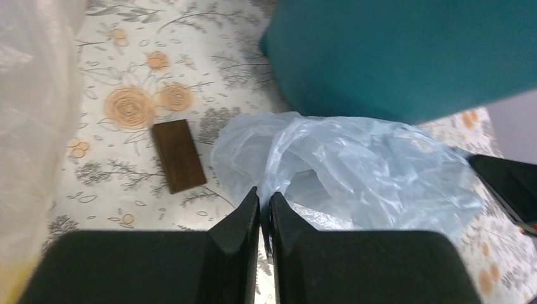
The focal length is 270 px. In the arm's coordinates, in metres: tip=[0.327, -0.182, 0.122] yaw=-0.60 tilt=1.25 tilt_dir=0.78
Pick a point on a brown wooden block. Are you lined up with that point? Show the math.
Brown wooden block: at (178, 155)
Going straight down, the gripper lands at: (203, 211)
Error right in the picture ~ -0.030 m
Error up in the picture ~ 0.042 m
Picture right, in the arm's axes = (cos(yaw), sin(yaw)) = (cos(-0.60), sin(-0.60)) = (0.825, -0.565)
Picture up, in the arm's axes = (-sin(yaw), cos(yaw)) = (0.565, 0.825)
Move = error right * picture right + error up * picture up = -0.030 * (0.825, -0.565) + 0.042 * (0.565, 0.825) = (-0.001, 0.052) m
New position = tip + move = (0.327, -0.182) + (-0.001, 0.052) = (0.326, -0.130) m
Distance to move = sqrt((-0.001)**2 + 0.052**2) = 0.052 m
Lined up (within 0.02 m)? 0.052 >= 0.02, so no
